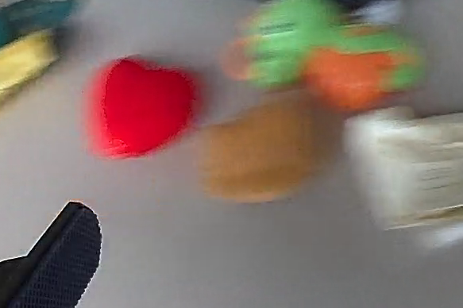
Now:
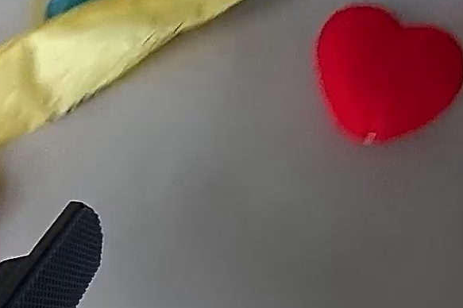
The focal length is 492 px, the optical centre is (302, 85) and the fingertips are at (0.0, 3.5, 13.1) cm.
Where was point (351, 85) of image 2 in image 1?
[105, 120]
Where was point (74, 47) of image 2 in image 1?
out of view
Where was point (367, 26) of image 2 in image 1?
[120, 74]
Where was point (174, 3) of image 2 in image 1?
[7, 67]
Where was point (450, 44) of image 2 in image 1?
[181, 81]
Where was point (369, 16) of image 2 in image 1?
[123, 66]
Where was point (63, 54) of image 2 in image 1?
out of view
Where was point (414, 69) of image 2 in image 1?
[153, 103]
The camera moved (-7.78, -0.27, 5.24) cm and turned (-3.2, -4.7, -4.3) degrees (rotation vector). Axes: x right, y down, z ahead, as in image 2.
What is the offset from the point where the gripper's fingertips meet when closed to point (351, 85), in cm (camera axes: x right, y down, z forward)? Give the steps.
Same point in image 1: (105, 120)
Lens distortion: too large to triangulate
Depth ≈ 14.1 cm
Right of the camera = (x - centre x) × depth / focal length = (351 - 302) × 14.1 / 492 = 1.4 cm
Down from the camera = (y - centre y) × depth / focal length = (85 - 85) × 14.1 / 492 = 0.0 cm
Offset = (right, down, depth) - fingertips = (1.4, 0.0, 14.1) - (0.0, 3.5, 13.1) = (1.4, -3.5, 1.0) cm
Between the fingers? no
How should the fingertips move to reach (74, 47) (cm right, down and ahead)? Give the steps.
Same point in image 1: out of view, so can't triangulate
Depth ≈ 15.0 cm
Right of the camera ≈ -7.6 cm
Down from the camera ≈ -1.3 cm
Offset = (right, down, depth) - fingertips = (-7.6, -1.3, 15.0) - (0.0, 3.5, 13.1) = (-7.6, -4.8, 1.9) cm
Between the fingers? no
